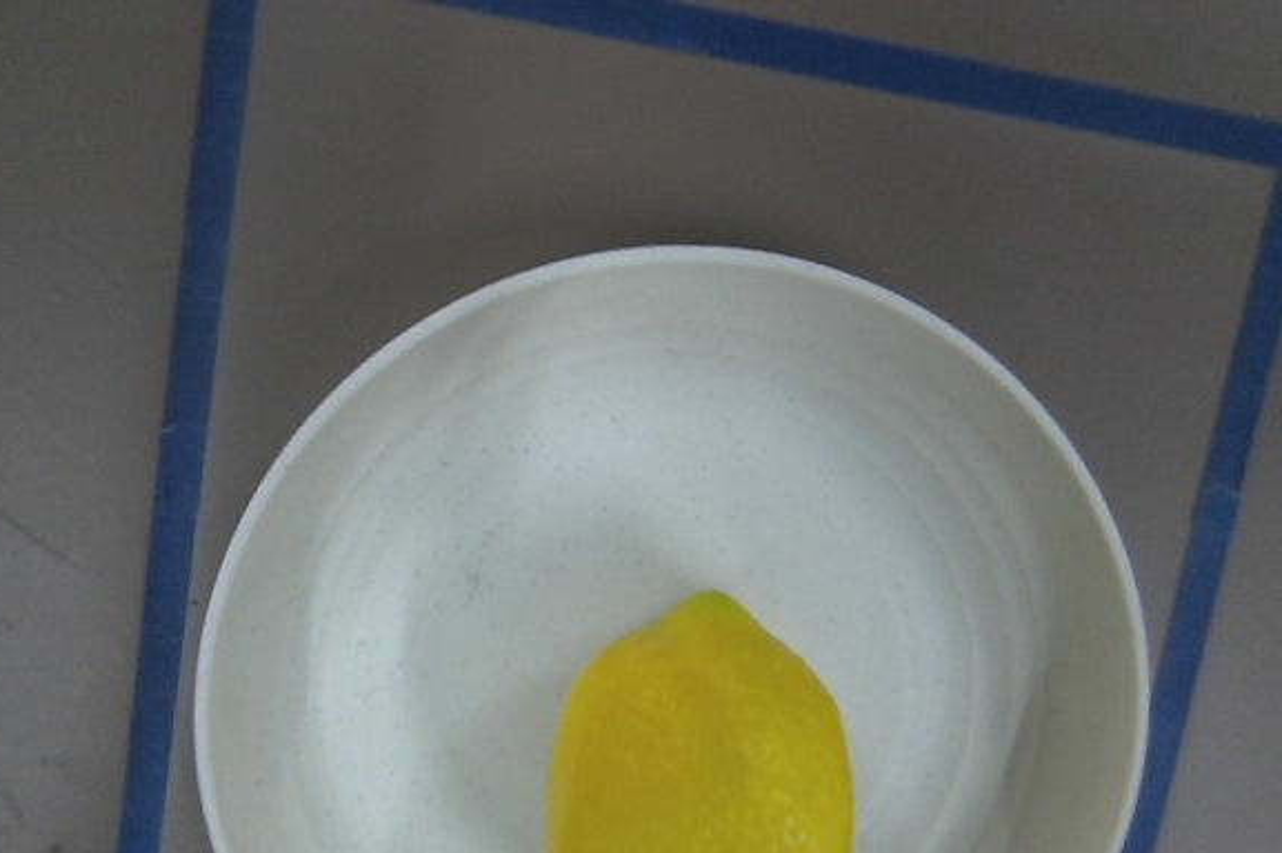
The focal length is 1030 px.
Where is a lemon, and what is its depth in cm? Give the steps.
Pixel: (698, 820)
Endpoints: (548, 823), (852, 834)
Apparent size = √((852 - 548)² + (834 - 823)²) = 304 px
True size ≈ 5.8 cm
Depth = focal length · true size / apparent size = 1030 · 5.8 / 304 = 19.7 cm
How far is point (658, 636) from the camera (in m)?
0.206
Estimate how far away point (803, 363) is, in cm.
22.0
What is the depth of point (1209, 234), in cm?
22.7
